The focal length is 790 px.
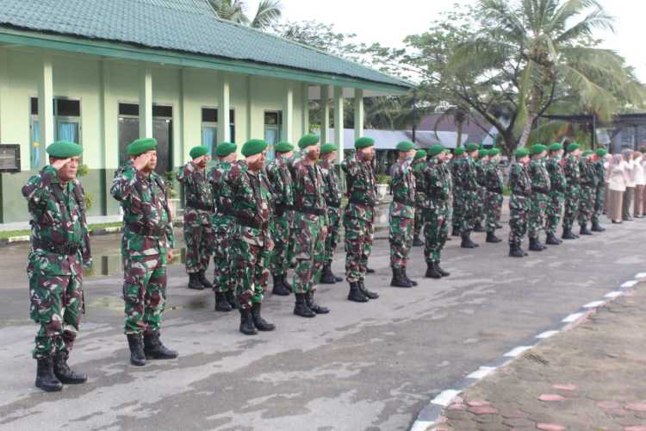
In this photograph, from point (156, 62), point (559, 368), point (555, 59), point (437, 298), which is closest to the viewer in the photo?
point (559, 368)

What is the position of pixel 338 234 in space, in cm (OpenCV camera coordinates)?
(21, 28, 1123)

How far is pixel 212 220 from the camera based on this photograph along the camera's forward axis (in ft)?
29.5

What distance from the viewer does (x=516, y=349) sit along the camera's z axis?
6711mm

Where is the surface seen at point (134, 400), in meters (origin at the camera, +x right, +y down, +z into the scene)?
(-1.26, 1.24, 5.30)

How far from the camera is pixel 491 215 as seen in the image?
1496 centimetres

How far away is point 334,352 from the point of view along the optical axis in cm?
667

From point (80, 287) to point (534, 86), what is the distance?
27.8 meters

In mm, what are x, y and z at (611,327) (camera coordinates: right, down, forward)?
(2772, 1082, 7598)

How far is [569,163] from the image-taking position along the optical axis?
15484mm

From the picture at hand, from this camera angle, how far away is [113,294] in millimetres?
9422

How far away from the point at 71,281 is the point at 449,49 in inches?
1276

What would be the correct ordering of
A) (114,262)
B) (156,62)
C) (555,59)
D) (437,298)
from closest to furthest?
(437,298)
(114,262)
(156,62)
(555,59)

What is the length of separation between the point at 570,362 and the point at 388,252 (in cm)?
716

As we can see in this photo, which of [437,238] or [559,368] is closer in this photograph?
[559,368]

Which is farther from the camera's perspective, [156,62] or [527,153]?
[156,62]

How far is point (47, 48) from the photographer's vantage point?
53.5 ft

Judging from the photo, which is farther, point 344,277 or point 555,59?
point 555,59

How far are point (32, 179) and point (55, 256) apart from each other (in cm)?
57

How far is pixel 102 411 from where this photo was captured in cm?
508

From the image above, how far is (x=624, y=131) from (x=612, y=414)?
32762mm

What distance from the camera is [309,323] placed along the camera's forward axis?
7824 mm

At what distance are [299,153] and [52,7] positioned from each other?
1179 cm
